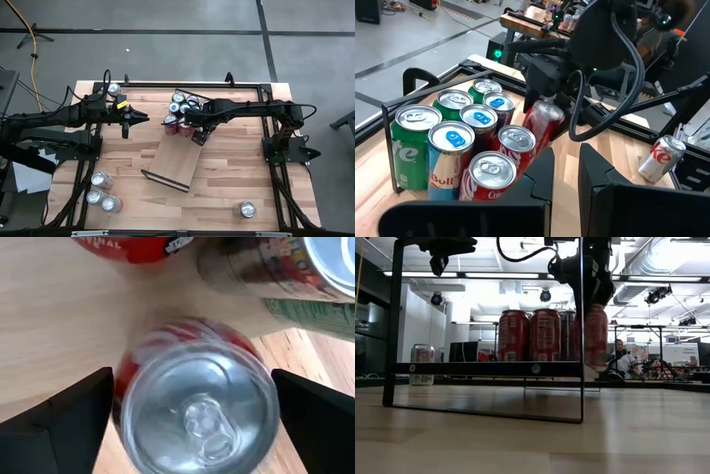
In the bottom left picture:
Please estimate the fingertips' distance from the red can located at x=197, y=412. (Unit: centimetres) About 2.7 centimetres.
